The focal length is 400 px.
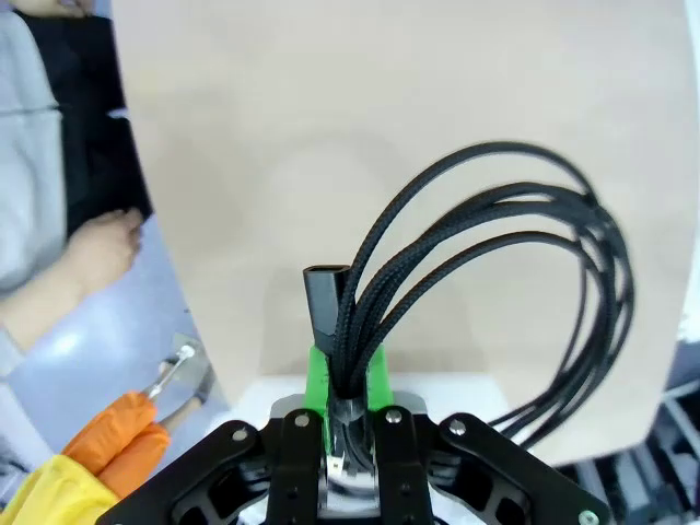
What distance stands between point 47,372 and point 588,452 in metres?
2.670

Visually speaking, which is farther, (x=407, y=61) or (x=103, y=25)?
(x=103, y=25)

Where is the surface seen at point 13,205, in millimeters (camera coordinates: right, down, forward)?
(-355, -68, 306)

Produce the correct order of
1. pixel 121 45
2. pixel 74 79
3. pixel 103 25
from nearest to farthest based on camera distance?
pixel 121 45
pixel 74 79
pixel 103 25

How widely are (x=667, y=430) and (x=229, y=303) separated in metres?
1.870

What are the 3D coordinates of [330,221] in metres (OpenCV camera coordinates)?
(-0.018, -0.045, 0.376)

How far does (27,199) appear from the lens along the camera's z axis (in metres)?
0.323

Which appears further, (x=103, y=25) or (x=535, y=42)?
(x=103, y=25)

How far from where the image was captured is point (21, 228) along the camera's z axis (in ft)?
1.068

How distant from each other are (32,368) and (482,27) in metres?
2.839

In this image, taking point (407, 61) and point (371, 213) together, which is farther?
point (371, 213)

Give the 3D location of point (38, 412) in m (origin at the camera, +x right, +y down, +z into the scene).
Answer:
(-2.280, 1.056, 2.125)

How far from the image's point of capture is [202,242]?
1.319 ft

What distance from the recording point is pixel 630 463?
1300mm

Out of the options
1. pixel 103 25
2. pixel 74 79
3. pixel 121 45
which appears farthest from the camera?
pixel 103 25

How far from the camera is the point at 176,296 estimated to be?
152.1 centimetres

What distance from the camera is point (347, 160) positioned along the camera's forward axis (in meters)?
0.350

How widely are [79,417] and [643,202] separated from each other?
2839 mm

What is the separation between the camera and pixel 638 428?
442 millimetres

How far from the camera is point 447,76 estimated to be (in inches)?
12.12

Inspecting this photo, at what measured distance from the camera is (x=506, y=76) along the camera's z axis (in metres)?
0.300

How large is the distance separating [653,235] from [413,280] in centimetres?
27.1

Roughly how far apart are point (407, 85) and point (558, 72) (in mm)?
141
